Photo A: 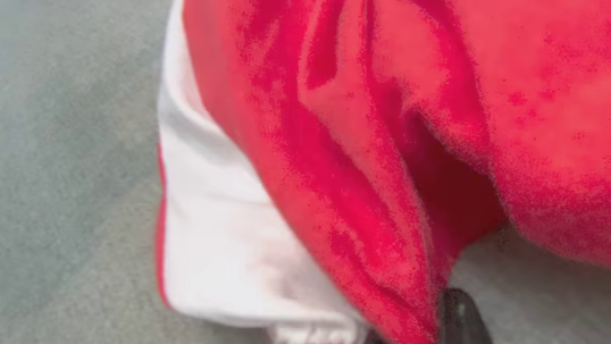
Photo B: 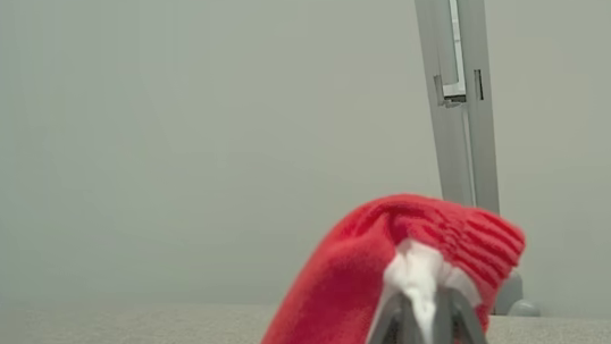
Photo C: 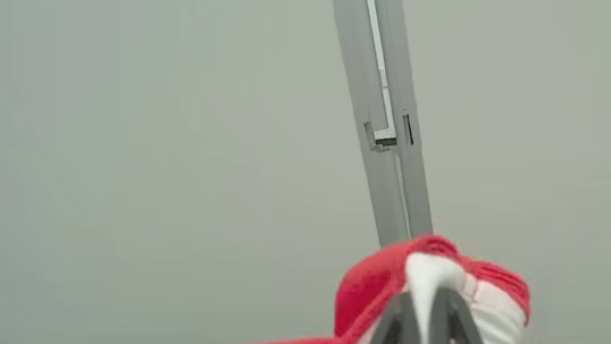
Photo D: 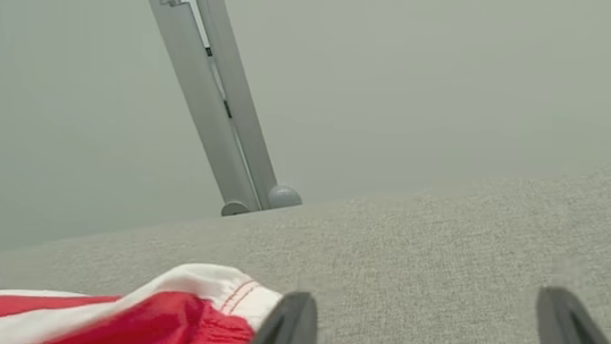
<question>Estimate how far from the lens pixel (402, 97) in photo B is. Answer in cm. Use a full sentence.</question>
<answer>The depth of pixel (402, 97) in photo B is 68.2 centimetres.</answer>
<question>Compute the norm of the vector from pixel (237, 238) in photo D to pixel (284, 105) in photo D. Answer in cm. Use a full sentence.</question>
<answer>Going straight from pixel (237, 238) in photo D to pixel (284, 105) in photo D covers 35.1 centimetres.</answer>
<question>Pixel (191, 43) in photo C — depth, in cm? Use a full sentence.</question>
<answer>From the look of it, pixel (191, 43) in photo C is 73.3 centimetres from the camera.</answer>
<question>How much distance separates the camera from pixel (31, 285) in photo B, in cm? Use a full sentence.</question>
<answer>The camera is separated from pixel (31, 285) in photo B by 113.3 centimetres.</answer>
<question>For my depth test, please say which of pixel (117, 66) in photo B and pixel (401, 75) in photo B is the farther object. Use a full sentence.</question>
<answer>Comparing pixel (401, 75) in photo B and pixel (117, 66) in photo B, the more distant object is pixel (117, 66) in photo B.</answer>
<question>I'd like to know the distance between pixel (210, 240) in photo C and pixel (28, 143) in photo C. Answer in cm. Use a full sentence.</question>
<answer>The estimated distance from pixel (28, 143) in photo C to pixel (210, 240) in photo C is 28.9 centimetres.</answer>
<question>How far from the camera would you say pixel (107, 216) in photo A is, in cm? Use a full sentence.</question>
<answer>Pixel (107, 216) in photo A has a depth from the camera of 17.8 centimetres.</answer>
